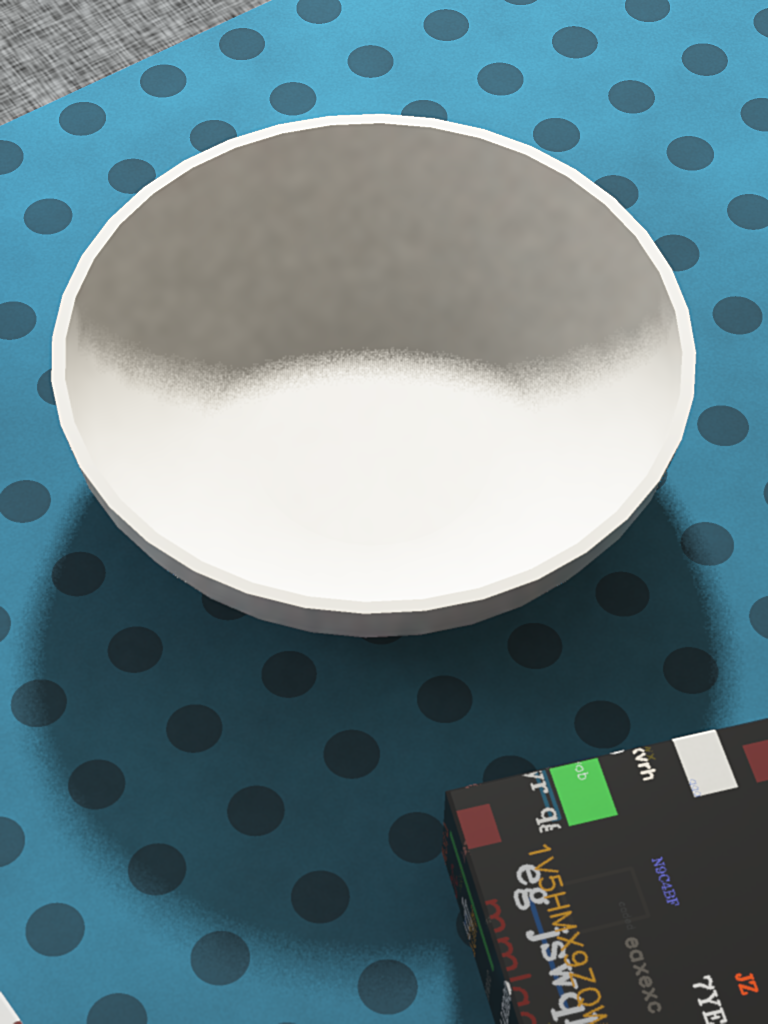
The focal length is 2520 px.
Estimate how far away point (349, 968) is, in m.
0.522
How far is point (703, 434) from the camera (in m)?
0.605
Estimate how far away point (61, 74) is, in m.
1.825
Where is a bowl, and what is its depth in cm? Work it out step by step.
Position in the image: (373, 373)
Opposite edges: (52, 375), (694, 375)
Span in the image = 694 - 52 = 642 px
Real span ~ 14.3 cm
Distance from the camera = focal length * real span / span in the image = 2520 * 14.3 / 642 = 56.1 cm
